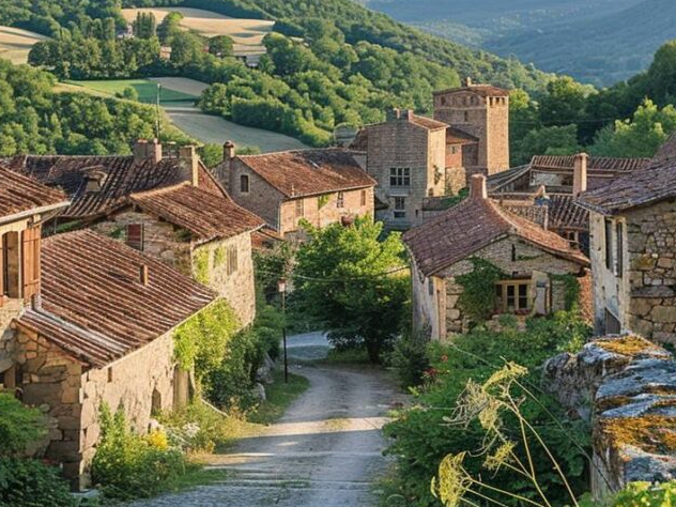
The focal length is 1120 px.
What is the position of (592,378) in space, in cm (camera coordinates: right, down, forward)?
(204, 100, 915)

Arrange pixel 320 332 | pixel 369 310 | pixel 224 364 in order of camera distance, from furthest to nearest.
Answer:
pixel 320 332 > pixel 369 310 > pixel 224 364

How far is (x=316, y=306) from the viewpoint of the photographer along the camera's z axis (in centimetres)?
4134

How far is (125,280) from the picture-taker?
22.4 m

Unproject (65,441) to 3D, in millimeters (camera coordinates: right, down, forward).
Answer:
(-4167, 2871, 17163)

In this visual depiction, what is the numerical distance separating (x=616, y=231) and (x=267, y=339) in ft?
50.0

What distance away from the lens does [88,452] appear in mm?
17616

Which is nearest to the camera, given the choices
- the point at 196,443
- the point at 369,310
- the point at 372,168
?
the point at 196,443

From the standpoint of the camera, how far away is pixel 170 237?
93.7 feet

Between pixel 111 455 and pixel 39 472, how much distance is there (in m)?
2.38

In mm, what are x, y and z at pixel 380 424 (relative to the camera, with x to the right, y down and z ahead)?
(966, 3917, 26001)

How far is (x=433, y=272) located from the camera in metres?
29.9

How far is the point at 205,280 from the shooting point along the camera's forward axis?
29.8 metres

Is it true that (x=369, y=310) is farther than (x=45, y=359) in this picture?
Yes

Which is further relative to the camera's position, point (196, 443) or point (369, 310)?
point (369, 310)

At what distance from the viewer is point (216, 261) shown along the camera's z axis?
3077cm

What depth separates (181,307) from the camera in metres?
22.4

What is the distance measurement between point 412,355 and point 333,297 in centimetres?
798

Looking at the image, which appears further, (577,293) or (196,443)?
(577,293)

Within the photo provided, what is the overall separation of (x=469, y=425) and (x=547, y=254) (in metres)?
20.1

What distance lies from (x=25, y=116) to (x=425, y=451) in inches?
2817

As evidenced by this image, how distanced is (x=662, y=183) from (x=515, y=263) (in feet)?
27.0

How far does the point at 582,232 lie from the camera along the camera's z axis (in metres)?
43.1
